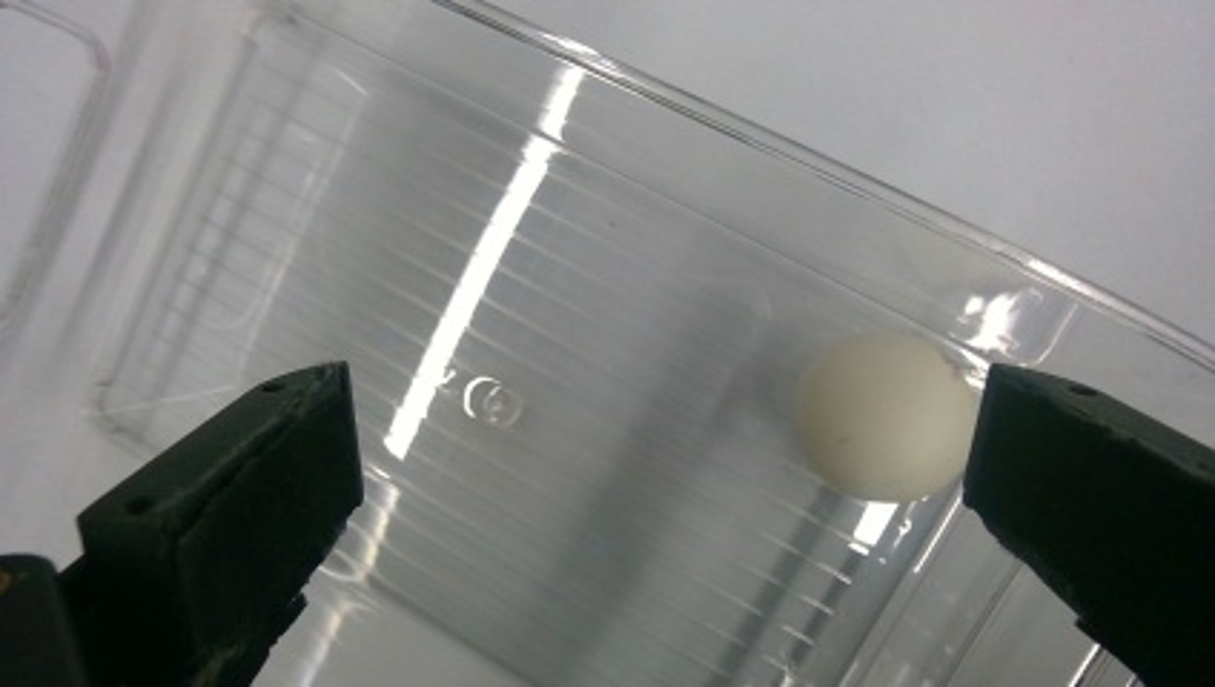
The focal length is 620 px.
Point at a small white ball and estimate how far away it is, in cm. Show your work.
Position in the image: (878, 416)
Opposite edges: (885, 333), (885, 502)
Span in the image = 502 - 333 = 169 px
Real span ~ 4.8 cm
Depth = focal length * real span / span in the image = 620 * 4.8 / 169 = 17.6 cm
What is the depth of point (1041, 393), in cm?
7.8
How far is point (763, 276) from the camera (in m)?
0.180
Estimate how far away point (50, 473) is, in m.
0.228
